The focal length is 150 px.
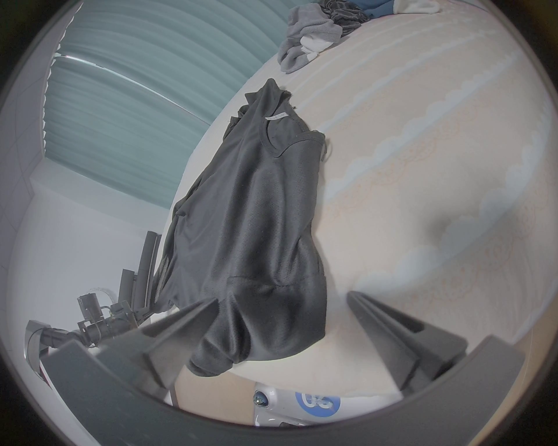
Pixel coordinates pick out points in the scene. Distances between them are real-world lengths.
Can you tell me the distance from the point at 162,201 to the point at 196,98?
167.8 centimetres

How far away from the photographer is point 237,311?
106mm

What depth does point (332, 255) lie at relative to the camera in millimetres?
97

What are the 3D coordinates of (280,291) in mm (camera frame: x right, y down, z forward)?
(1, 50, 103)

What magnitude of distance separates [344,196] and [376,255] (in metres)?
0.047

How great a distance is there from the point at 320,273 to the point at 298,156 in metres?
0.102

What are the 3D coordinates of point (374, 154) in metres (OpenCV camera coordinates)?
(0.072, -0.051, 0.095)

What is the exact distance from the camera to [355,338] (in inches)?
2.72

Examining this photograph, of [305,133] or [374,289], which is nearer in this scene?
[374,289]

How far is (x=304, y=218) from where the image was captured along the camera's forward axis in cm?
11.2

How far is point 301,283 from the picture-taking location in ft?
0.316

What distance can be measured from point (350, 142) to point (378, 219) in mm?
74

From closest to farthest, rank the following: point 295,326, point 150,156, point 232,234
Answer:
point 295,326 < point 232,234 < point 150,156

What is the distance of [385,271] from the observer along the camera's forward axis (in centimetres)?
7.2

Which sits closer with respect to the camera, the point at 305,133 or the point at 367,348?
the point at 367,348

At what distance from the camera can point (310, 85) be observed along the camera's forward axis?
0.621 feet

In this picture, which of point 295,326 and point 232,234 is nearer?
point 295,326

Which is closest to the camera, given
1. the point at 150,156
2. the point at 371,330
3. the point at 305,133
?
the point at 371,330

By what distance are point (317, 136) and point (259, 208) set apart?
3.48 inches

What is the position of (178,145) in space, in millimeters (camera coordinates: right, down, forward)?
(-1133, -884, 1394)

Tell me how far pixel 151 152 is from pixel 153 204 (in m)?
1.026

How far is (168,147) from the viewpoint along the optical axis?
137.4cm

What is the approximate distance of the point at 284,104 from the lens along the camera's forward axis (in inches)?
8.07
